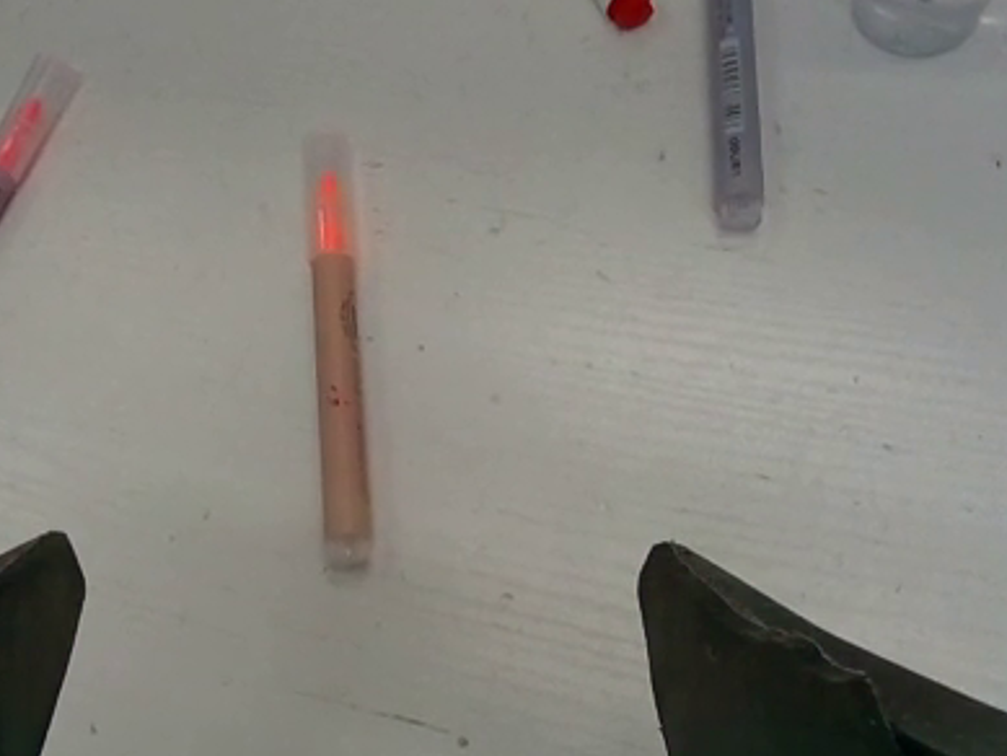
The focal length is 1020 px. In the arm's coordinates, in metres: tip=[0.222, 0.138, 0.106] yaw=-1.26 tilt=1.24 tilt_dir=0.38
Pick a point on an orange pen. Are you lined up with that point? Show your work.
Orange pen: pixel (332, 213)
Spot straight below the gripper: (447, 663)
Offset right in the picture ≈ -0.028 m
Offset up in the picture ≈ 0.116 m
Picture right, in the arm's axes = (cos(yaw), sin(yaw)) = (cos(-1.26), sin(-1.26)) = (0.306, -0.952)
Picture up, in the arm's axes = (-sin(yaw), cos(yaw)) = (0.952, 0.306)
Move = offset right × picture right + offset up × picture up = -0.028 × (0.306, -0.952) + 0.116 × (0.952, 0.306) = (0.102, 0.062) m
New position = tip + move = (0.222, 0.138) + (0.102, 0.062) = (0.324, 0.200) m
Distance to move = √(0.102² + 0.062²) = 0.119 m
Lined up (within 0.02 m)? 0.119 ≥ 0.02, so no
